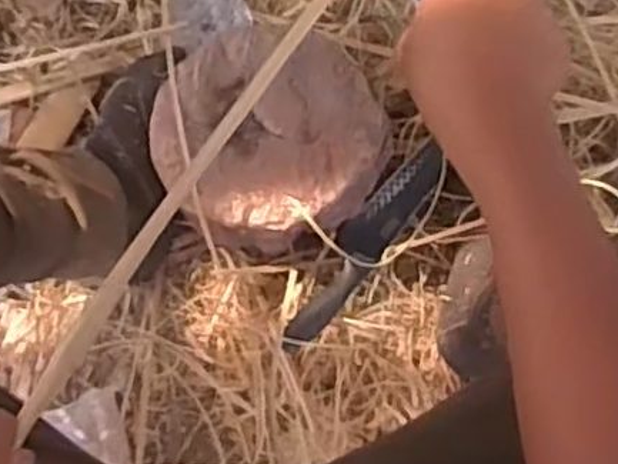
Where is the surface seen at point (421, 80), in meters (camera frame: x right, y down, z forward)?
(0.059, -0.080, 0.485)

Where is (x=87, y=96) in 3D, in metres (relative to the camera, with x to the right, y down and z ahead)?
(-0.231, -0.142, 0.968)

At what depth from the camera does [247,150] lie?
85.6 cm

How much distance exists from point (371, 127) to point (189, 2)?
0.880 ft

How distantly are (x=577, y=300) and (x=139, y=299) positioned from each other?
0.568 metres

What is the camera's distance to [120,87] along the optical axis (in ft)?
3.025

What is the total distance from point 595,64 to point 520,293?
1.832 ft

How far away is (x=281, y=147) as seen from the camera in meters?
0.846

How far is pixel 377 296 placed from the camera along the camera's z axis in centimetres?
88.0

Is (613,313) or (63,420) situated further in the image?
(63,420)

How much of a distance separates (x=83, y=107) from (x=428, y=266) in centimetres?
39.2

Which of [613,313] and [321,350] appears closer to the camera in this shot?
[613,313]

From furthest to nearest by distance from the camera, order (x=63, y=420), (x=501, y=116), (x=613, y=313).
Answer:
(x=63, y=420) > (x=501, y=116) > (x=613, y=313)

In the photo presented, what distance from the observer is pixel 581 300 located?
1.339ft

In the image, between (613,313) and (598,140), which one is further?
(598,140)

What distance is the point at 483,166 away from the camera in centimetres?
45.5

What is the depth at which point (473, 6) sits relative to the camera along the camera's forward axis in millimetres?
485

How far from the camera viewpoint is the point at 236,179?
2.767ft

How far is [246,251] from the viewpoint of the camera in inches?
35.35

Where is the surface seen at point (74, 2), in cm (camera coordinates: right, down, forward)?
(-26.0, -25.5, 102.0)

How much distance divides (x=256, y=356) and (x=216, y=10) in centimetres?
36.0

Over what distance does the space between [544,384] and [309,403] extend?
1.489 feet

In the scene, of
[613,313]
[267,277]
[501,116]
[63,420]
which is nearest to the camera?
[613,313]
